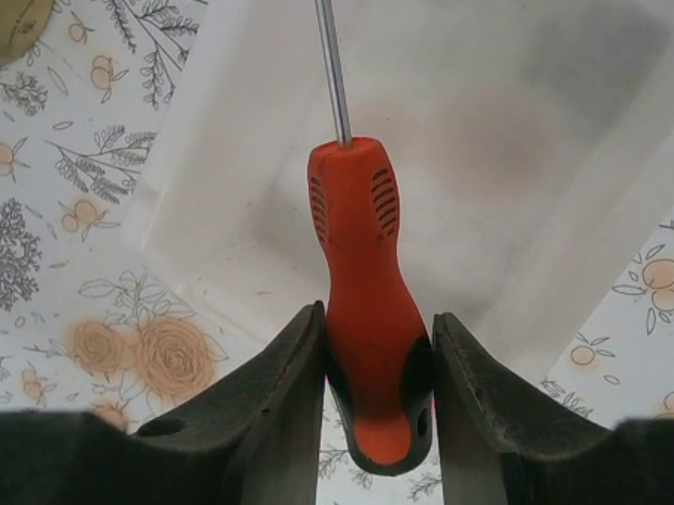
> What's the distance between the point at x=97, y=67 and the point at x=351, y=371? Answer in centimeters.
18.9cm.
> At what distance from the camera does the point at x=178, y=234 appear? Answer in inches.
7.7in.
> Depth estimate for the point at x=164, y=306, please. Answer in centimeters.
27.5cm.
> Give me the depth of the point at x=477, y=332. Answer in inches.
9.0in.
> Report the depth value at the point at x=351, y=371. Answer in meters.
0.133m.
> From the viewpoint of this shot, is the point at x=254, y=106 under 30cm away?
Yes.
